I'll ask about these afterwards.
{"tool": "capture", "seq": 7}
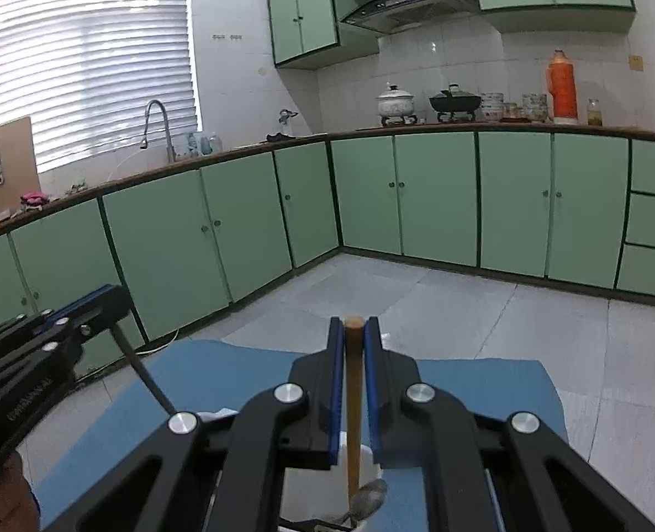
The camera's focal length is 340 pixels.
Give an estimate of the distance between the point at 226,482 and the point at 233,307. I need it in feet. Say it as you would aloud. six feet
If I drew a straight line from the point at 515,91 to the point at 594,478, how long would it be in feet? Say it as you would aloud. seven feet
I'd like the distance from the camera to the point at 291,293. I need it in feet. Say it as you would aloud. six feet
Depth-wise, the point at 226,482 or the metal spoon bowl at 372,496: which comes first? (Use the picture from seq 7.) the point at 226,482
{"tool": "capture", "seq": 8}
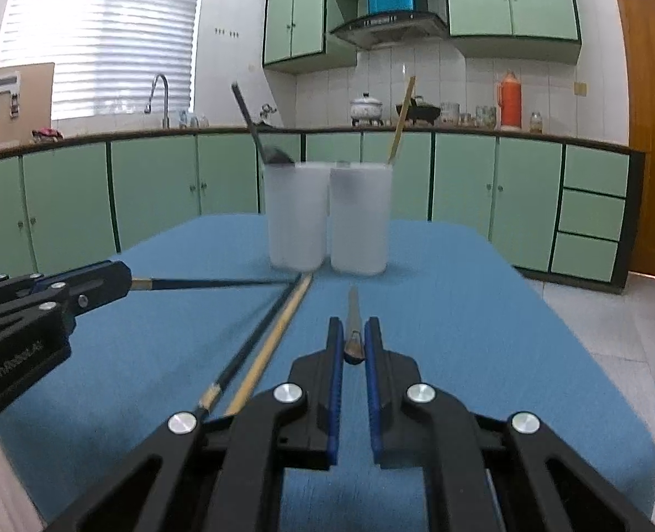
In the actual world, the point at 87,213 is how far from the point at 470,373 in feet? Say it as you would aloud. five feet
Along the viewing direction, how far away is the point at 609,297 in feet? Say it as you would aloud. four feet
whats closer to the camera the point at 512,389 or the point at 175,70 the point at 512,389
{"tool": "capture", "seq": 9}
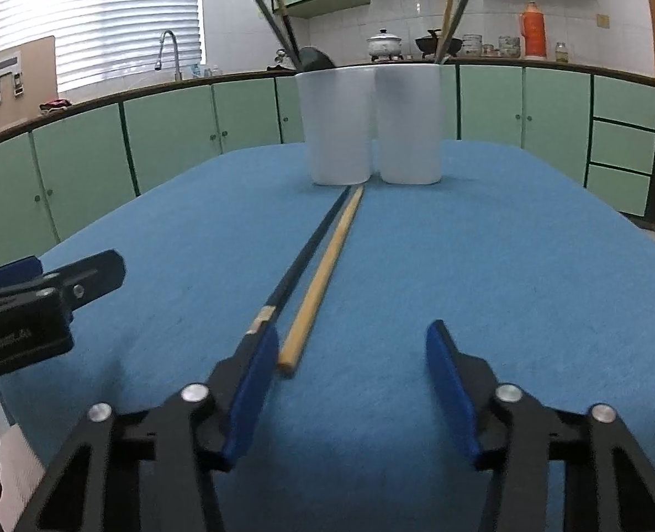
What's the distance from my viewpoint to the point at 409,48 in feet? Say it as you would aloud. seven feet
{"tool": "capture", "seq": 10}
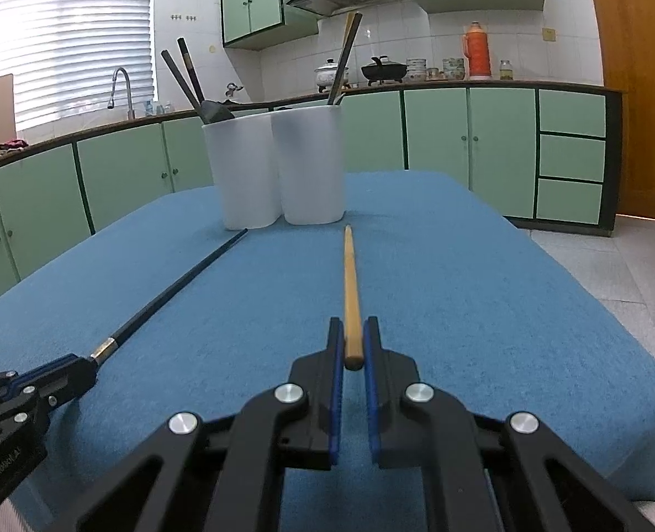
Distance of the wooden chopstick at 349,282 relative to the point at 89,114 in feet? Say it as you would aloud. seven feet
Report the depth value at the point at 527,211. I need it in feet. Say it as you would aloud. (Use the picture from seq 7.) four feet
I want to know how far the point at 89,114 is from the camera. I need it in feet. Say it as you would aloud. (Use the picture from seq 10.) five feet
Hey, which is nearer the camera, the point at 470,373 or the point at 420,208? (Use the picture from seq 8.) the point at 470,373
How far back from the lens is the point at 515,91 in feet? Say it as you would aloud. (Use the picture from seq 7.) five feet
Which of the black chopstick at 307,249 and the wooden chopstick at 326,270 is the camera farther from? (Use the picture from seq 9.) the black chopstick
